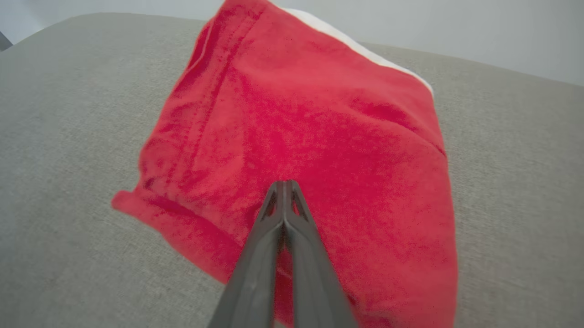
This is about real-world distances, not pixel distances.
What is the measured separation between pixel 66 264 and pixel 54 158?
9.8 centimetres

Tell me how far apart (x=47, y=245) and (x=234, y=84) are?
16.3cm

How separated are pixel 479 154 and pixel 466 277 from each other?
3.46 inches

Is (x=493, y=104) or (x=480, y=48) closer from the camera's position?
(x=493, y=104)

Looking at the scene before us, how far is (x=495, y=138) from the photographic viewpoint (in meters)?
0.158

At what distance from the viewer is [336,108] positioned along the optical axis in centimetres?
13.1

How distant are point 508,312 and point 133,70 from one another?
35.7 centimetres

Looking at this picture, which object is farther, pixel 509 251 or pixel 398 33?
pixel 398 33

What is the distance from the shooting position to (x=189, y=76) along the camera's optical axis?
0.452 feet

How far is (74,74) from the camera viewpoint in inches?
9.51

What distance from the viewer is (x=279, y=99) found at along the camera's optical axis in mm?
136

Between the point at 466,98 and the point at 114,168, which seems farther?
the point at 466,98

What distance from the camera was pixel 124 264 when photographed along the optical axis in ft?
0.421

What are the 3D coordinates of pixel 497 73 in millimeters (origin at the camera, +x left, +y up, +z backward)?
(-206, 108, -212)

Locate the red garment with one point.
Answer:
(319, 136)

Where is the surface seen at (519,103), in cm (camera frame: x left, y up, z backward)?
(-19.5, 6.7, -18.1)

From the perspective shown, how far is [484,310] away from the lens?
0.339 feet

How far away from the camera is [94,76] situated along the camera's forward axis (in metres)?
0.233
